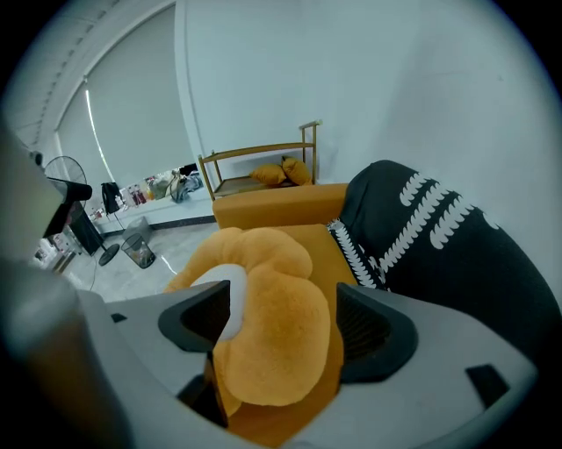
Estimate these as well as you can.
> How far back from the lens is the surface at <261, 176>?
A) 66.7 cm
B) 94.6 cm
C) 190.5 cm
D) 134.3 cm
A)
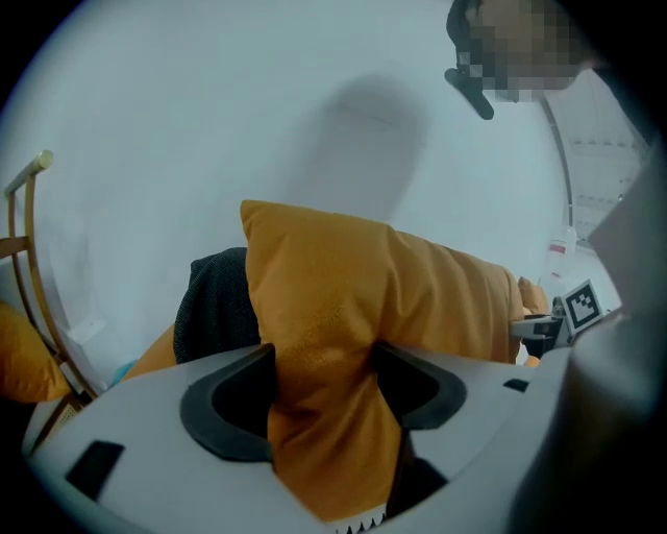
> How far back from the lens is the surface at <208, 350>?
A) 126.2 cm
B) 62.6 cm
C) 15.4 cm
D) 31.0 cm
C)
